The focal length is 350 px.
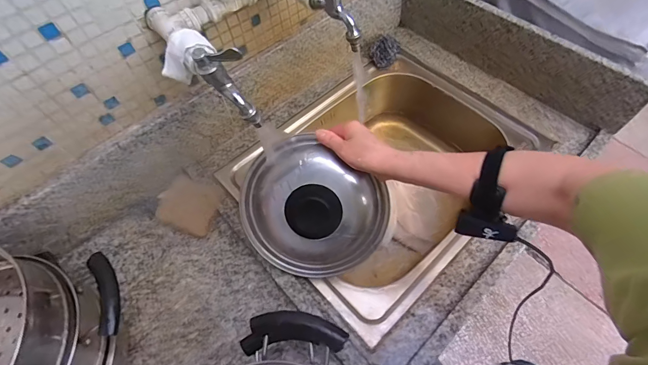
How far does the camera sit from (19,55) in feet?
1.49

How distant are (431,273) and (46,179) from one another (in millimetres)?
649

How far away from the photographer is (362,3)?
2.558ft

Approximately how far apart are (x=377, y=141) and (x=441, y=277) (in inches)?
11.08

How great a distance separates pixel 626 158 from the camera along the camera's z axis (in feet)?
4.55

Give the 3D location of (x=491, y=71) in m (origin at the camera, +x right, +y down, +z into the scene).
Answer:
(0.398, -0.262, 0.800)

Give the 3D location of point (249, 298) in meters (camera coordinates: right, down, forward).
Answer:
(-0.125, 0.195, 0.608)

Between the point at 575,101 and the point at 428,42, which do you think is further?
the point at 428,42

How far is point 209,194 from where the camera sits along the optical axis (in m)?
0.67

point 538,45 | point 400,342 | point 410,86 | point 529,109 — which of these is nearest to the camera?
point 400,342

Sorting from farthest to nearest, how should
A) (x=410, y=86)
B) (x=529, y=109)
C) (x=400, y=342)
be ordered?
(x=410, y=86), (x=529, y=109), (x=400, y=342)

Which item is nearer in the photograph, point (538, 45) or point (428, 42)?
point (538, 45)

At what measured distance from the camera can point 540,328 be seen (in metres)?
1.18

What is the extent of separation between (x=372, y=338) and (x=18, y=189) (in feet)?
1.94

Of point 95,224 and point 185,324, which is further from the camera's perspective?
point 95,224

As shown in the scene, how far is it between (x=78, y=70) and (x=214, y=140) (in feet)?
0.91

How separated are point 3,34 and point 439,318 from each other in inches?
27.52

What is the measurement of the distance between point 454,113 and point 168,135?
626mm

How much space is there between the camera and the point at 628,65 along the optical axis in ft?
1.96

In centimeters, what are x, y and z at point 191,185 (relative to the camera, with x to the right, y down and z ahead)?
(-24.4, 0.6, 66.5)

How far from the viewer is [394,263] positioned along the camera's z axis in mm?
770

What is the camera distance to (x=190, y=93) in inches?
25.59

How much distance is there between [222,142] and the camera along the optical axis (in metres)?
0.77
